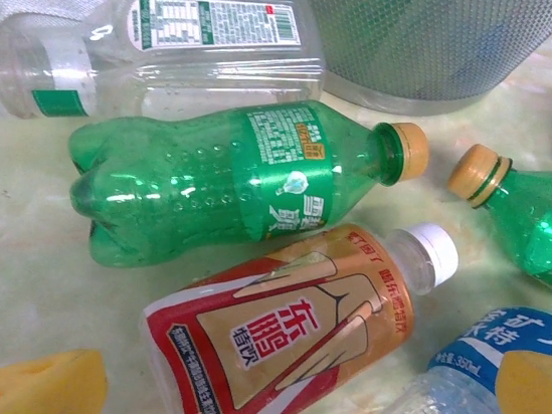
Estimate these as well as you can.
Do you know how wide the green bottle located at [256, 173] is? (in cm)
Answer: 5.6 cm
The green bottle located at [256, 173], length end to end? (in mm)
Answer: 159 mm
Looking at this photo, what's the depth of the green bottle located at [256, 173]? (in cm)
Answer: 15.3 cm
